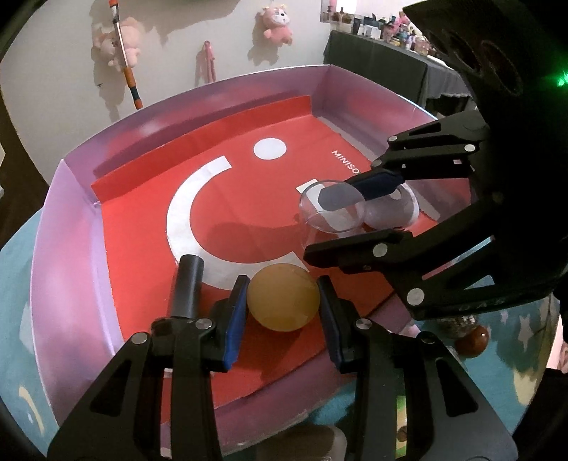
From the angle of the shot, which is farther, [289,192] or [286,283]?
[289,192]

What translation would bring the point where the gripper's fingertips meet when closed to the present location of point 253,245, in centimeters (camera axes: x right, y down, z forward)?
(-1.9, -2.2, 1.9)

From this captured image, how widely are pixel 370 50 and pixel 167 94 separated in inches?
41.95

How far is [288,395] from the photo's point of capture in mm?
86

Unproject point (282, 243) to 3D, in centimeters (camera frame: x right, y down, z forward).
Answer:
(0.0, 1.2, 15.0)

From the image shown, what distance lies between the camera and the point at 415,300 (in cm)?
6.8

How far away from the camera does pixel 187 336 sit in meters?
0.068

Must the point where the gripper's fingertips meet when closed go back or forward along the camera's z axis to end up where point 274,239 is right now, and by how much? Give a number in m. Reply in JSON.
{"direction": "forward", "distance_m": 0.022}

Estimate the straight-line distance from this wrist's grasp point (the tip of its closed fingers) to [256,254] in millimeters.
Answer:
27

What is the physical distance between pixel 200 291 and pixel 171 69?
42.42 inches

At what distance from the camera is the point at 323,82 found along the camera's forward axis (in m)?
0.224

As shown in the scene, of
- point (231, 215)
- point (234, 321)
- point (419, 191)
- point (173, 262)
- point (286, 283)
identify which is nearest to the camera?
point (234, 321)

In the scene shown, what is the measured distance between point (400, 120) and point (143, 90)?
1067 mm

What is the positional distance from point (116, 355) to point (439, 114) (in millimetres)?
2272

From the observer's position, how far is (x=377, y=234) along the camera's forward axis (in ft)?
0.312

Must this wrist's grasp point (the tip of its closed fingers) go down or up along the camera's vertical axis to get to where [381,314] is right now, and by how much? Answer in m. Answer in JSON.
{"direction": "down", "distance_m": 0.020}

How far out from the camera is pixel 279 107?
21.4cm

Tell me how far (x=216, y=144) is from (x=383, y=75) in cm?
112.4

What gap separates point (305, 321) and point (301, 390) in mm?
38

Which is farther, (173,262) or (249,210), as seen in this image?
(249,210)

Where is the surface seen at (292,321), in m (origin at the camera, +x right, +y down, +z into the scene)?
(0.005, 0.047, 0.101)

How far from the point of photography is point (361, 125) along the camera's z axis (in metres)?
0.225

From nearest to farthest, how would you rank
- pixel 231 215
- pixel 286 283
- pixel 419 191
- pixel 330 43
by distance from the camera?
1. pixel 286 283
2. pixel 231 215
3. pixel 419 191
4. pixel 330 43

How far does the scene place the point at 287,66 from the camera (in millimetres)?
1032

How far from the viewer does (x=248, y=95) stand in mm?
193

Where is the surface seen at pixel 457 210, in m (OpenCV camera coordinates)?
(0.170, -0.015, 0.162)

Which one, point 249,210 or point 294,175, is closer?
point 249,210
